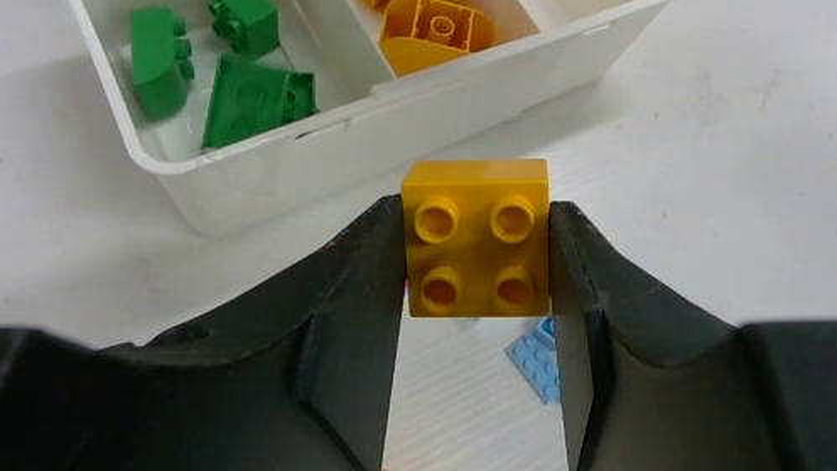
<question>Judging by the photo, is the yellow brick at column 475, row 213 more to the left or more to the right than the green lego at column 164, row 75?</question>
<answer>right</answer>
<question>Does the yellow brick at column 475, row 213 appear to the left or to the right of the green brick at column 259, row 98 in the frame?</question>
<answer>right</answer>
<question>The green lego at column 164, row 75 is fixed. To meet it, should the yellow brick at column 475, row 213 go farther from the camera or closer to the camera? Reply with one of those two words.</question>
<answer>farther</answer>
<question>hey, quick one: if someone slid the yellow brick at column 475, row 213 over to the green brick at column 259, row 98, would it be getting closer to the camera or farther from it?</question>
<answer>farther</answer>
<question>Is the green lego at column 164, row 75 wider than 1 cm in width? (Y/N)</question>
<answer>Y</answer>
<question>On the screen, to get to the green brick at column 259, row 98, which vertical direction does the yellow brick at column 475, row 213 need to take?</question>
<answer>up</answer>
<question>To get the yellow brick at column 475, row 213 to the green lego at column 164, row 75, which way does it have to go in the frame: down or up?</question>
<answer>up</answer>
